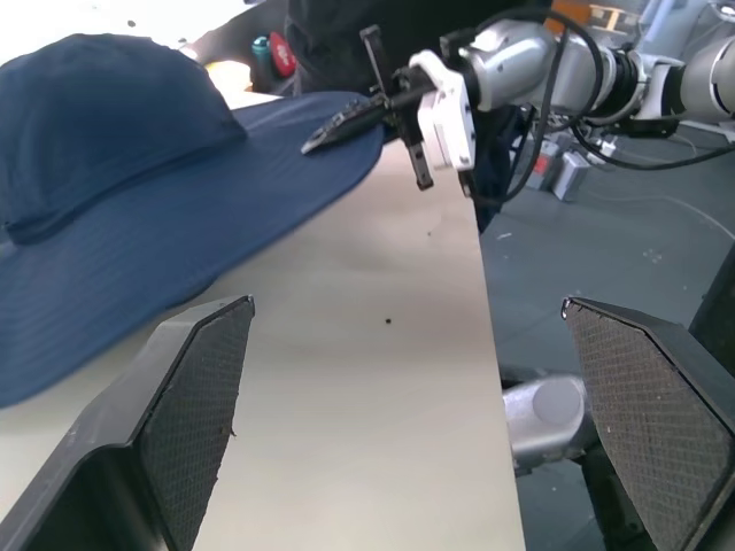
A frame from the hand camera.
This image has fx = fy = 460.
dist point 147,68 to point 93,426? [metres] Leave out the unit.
0.324
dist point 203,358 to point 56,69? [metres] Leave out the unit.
0.306
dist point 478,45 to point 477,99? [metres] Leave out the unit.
0.043
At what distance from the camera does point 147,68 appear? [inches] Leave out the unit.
12.3
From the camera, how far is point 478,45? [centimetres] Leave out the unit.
35.2
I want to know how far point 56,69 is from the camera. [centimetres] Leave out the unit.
28.5
